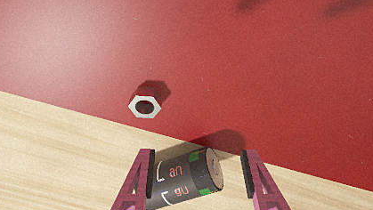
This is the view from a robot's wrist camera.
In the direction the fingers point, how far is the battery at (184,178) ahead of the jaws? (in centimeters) approximately 3.9 cm
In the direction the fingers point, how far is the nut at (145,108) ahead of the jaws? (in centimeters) approximately 6.4 cm
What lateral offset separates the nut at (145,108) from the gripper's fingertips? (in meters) left: 0.033 m
